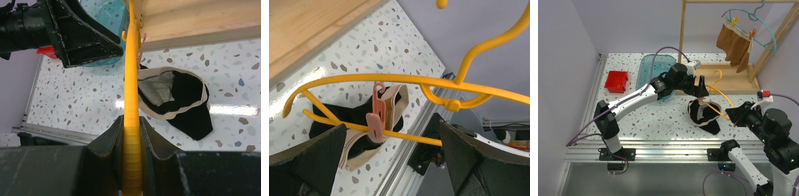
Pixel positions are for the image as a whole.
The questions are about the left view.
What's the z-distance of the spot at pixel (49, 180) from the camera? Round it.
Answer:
The depth is 0.03 metres.
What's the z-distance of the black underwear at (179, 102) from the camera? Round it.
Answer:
The depth is 0.44 metres.
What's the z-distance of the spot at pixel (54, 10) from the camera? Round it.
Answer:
The depth is 0.19 metres.
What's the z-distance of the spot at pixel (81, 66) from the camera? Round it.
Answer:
The depth is 0.69 metres.
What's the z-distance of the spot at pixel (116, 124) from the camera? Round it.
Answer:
The depth is 0.12 metres.
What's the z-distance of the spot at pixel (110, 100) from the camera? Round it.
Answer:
The depth is 0.58 metres.
